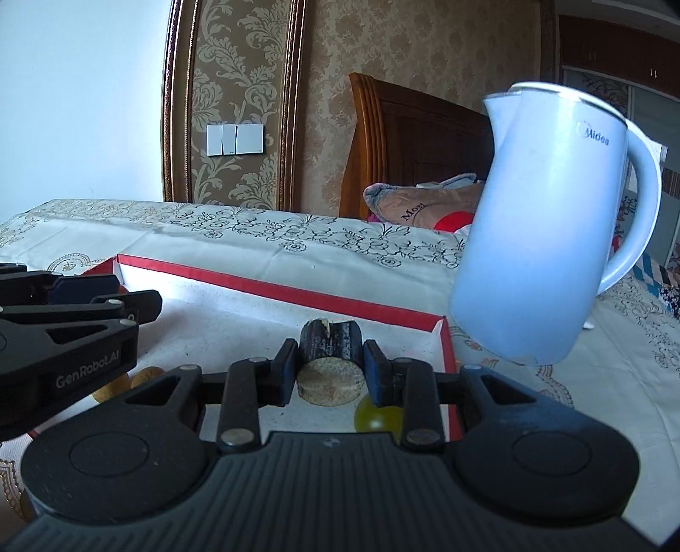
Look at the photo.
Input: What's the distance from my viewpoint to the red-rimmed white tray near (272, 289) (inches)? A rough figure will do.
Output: 10
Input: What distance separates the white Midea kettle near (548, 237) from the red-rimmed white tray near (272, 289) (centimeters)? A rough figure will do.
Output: 23
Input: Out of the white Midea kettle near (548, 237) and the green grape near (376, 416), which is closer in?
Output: green grape
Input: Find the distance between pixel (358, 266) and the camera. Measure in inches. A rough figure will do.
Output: 15
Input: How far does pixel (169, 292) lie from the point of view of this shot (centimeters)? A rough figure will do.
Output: 27
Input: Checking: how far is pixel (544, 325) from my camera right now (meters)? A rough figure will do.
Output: 0.22
